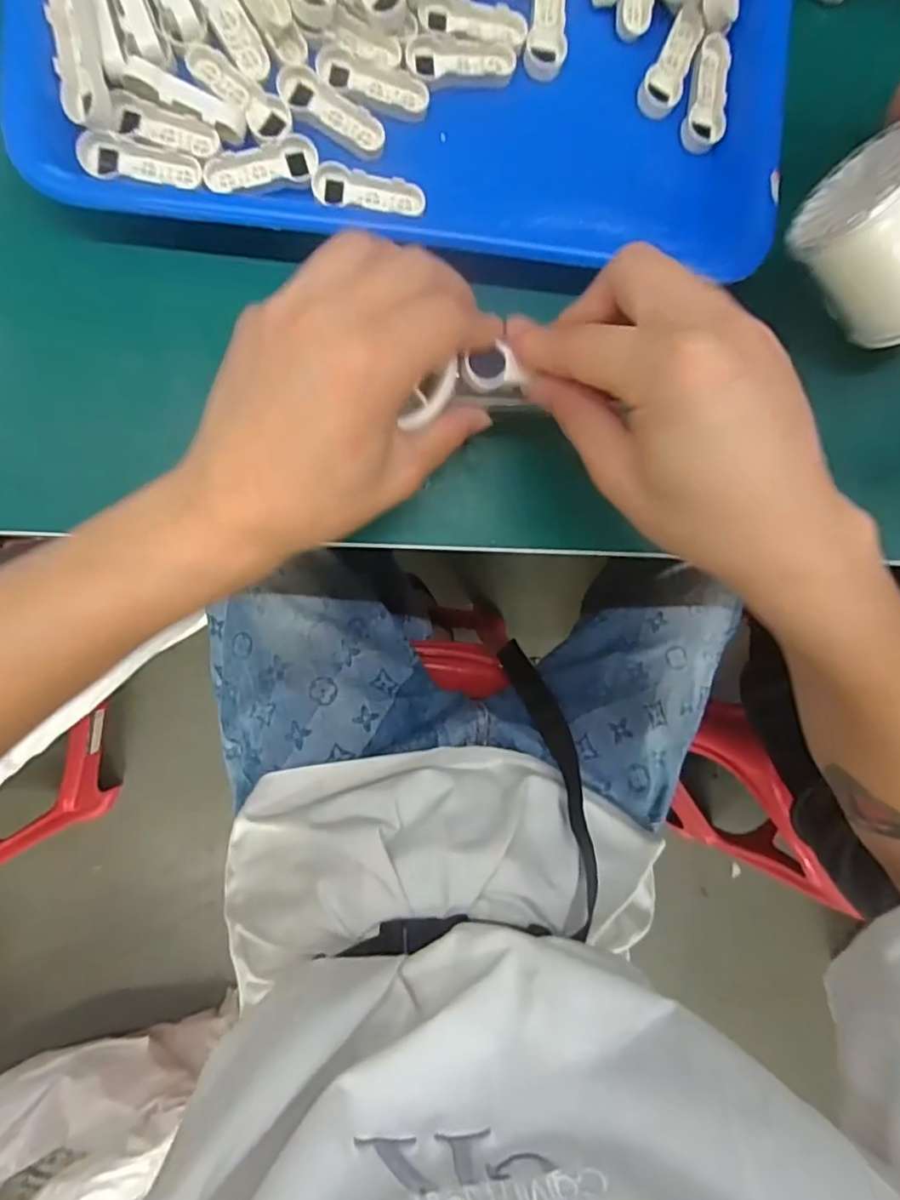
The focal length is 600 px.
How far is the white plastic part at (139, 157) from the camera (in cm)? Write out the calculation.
Endpoints: (75, 151), (202, 169)
Physical size ≈ 5.6 cm
Size in pixels = √((202 - 75)² + (169 - 151)²) = 128 px
Depth = focal length × physical size / size in pixels = 600 × 5.6 / 128 = 26.2 cm
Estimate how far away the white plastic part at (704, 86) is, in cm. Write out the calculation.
Endpoints: (721, 33), (698, 154)
Physical size ≈ 6.1 cm
Size in pixels = √((721 - 698)² + (154 - 33)²) = 123 px
Depth = focal length × physical size / size in pixels = 600 × 6.1 / 123 = 29.8 cm
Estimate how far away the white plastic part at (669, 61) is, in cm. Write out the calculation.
Endpoints: (700, 0), (649, 118)
Physical size ≈ 6.3 cm
Size in pixels = √((700 - 649)² + (118 - 0)²) = 129 px
Depth = focal length × physical size / size in pixels = 600 × 6.3 / 129 = 29.3 cm
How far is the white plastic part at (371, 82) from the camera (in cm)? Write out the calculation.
Endpoints: (314, 64), (429, 104)
Physical size ≈ 5.5 cm
Size in pixels = √((429 - 314)² + (104 - 64)²) = 122 px
Depth = focal length × physical size / size in pixels = 600 × 5.5 / 122 = 27.0 cm
